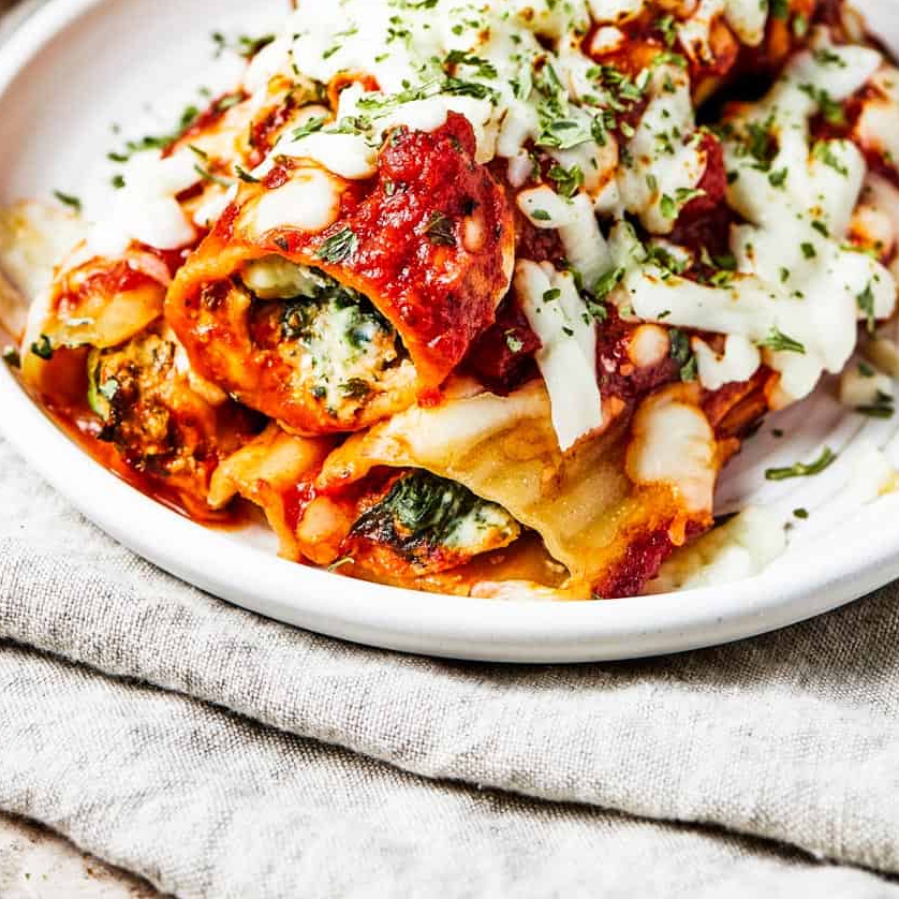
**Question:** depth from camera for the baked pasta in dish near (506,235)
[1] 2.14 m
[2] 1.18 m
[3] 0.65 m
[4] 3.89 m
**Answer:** [3]

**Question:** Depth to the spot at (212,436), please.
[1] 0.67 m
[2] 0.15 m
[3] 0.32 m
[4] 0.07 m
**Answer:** [1]

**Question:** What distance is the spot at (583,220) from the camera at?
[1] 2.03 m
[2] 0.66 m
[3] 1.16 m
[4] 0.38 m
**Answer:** [2]

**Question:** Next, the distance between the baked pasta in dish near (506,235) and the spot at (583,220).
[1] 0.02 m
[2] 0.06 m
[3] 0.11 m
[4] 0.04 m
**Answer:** [1]

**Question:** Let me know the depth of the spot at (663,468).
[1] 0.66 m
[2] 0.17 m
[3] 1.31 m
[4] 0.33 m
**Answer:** [1]

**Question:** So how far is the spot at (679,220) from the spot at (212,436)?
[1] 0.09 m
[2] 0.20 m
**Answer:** [1]

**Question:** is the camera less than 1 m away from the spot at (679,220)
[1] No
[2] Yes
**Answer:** [2]

